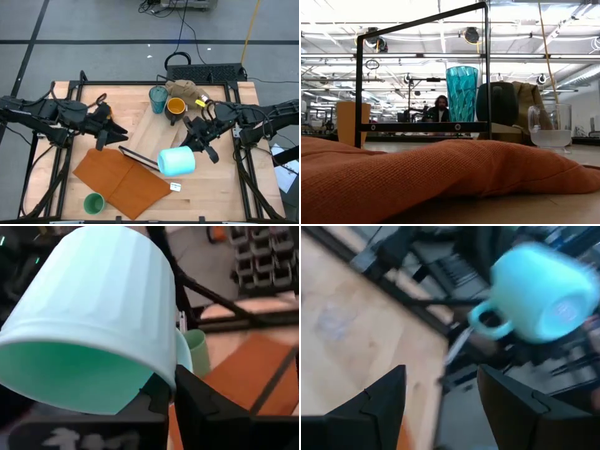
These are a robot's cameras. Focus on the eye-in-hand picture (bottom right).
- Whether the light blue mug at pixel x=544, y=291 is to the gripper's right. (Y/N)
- Y.
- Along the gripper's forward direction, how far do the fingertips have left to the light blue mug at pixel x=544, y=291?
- About 11.0 centimetres.
